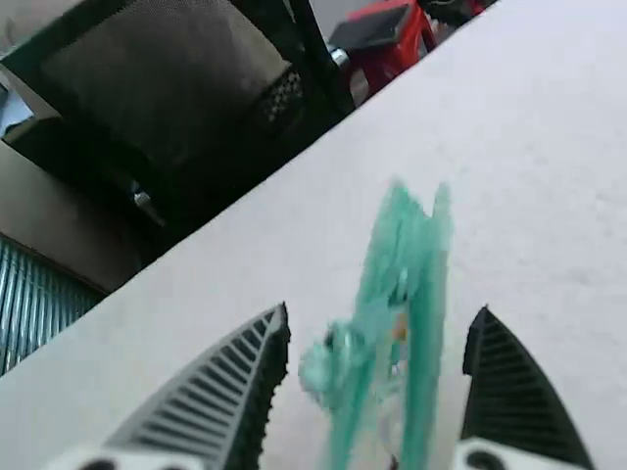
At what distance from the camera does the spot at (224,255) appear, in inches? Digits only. 19.8
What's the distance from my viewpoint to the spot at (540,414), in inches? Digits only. 3.1
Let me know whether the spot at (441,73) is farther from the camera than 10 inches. yes
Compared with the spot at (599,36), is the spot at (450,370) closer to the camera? yes
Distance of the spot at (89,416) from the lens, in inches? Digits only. 18.0
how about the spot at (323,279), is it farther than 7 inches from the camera yes
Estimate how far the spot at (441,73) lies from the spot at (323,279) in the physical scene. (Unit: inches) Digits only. 10.7
